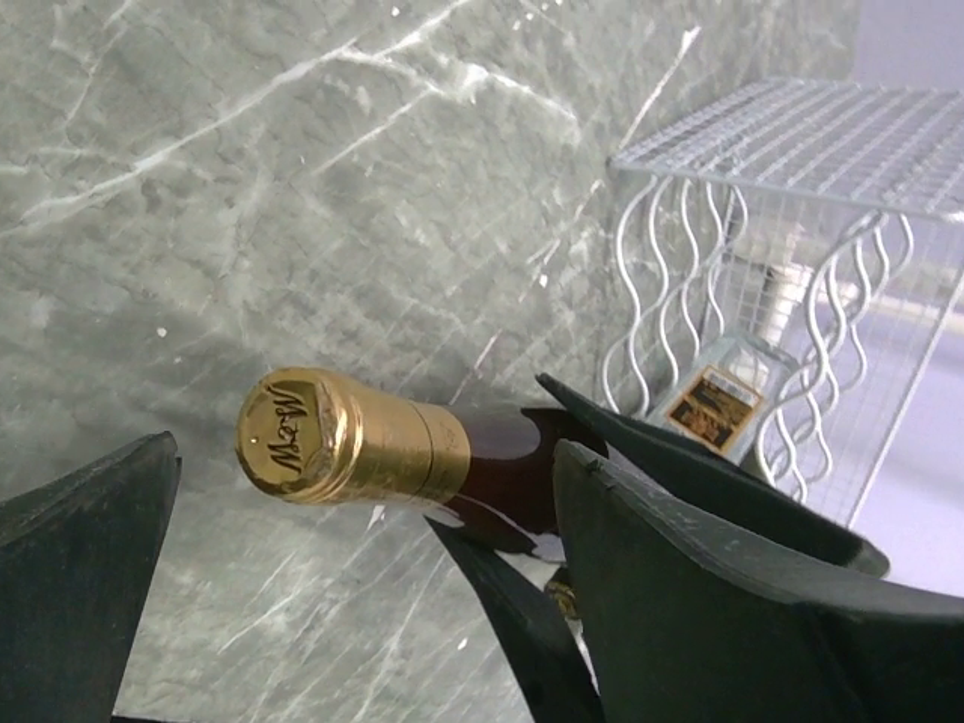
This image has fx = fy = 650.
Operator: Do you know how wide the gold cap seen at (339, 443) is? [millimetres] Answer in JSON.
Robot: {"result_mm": 26}
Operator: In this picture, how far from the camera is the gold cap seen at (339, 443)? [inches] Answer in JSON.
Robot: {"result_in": 5.1}
